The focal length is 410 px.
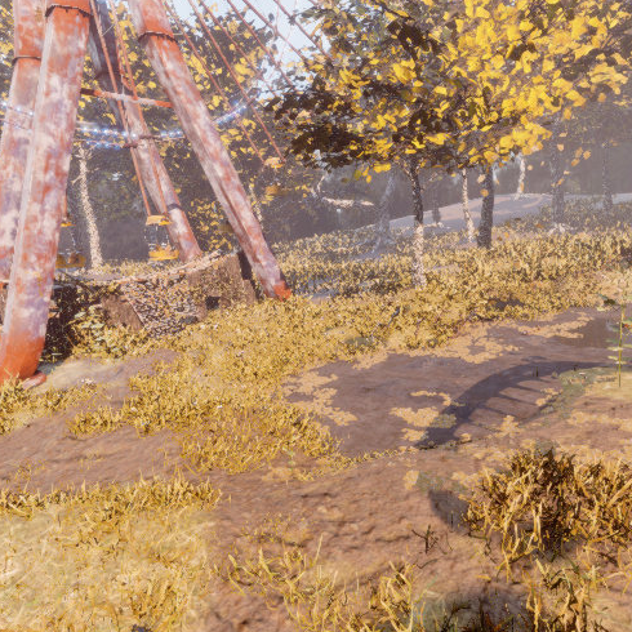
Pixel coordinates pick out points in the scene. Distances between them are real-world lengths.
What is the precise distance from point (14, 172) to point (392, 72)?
20.0 meters

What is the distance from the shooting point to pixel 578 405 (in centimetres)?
980

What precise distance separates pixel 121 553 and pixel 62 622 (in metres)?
0.98

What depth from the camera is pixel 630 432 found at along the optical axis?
8.25 m

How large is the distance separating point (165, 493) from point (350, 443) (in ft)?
14.2

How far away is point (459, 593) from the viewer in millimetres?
5102

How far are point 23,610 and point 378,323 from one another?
14.2 meters

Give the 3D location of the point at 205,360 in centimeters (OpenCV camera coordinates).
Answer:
(-468, 188, 1746)

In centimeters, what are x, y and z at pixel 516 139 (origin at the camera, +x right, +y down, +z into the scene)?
(980, -862, 2022)

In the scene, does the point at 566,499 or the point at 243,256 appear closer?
the point at 566,499

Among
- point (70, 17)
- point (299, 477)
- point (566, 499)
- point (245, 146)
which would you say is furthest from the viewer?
point (245, 146)

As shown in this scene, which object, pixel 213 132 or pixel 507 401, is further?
pixel 213 132

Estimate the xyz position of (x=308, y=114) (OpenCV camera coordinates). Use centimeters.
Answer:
(-58, -1638, 3341)

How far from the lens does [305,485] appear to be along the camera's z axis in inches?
310

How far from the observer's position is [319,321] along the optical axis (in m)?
21.7

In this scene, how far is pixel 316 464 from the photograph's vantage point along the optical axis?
9144mm

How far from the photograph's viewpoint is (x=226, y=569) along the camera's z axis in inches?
230

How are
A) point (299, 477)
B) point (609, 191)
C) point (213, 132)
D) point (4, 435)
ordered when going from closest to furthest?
point (299, 477) < point (4, 435) < point (213, 132) < point (609, 191)

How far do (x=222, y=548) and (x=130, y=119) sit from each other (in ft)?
90.3

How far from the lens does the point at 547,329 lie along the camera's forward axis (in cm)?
1755

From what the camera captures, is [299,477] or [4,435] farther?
[4,435]

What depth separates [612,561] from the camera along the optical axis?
526cm

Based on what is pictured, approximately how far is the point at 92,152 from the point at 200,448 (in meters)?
58.6
